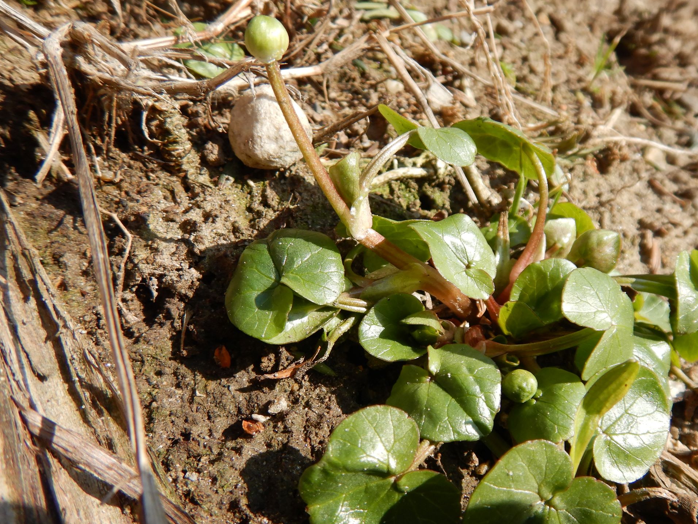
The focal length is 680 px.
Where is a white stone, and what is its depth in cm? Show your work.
Position in the image: (263, 131)
Endpoints: (243, 93), (283, 168)
Apparent size = sqrt((283 - 243)^2 + (168 - 93)^2) = 85 px
True size ≈ 1.5 cm
Distance from the camera = focal length * true size / apparent size = 680 * 1.5 / 85 = 12.0 cm
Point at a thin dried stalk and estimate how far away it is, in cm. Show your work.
Position in the image: (423, 104)
Endpoints: (376, 33), (476, 202)
Apparent size = sqrt((476 - 376)^2 + (202 - 33)^2) = 196 px
True size ≈ 3.9 cm
Distance from the camera = focal length * true size / apparent size = 680 * 3.9 / 196 = 13.5 cm
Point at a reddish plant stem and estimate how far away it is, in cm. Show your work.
Position in the image: (346, 215)
Endpoints: (267, 64), (460, 316)
Apparent size = sqrt((460 - 267)^2 + (316 - 64)^2) = 317 px
True size ≈ 5.2 cm
Distance from the camera = focal length * true size / apparent size = 680 * 5.2 / 317 = 11.2 cm
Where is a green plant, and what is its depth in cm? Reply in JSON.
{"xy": [480, 361], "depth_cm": 10.8}
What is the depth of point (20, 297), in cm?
9.5
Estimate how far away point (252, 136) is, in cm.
12.1
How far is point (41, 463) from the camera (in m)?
0.087
